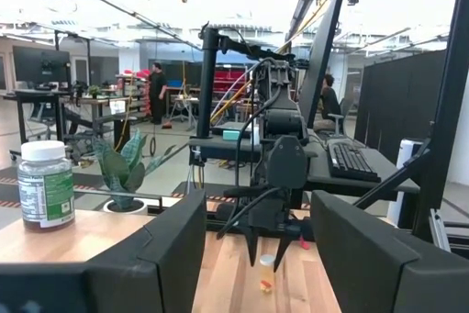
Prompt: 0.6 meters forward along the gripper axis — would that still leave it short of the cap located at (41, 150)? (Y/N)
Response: N

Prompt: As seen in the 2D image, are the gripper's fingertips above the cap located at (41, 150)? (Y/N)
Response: N

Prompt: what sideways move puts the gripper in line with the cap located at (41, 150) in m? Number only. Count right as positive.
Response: -0.256

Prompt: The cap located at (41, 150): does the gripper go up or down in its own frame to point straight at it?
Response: down

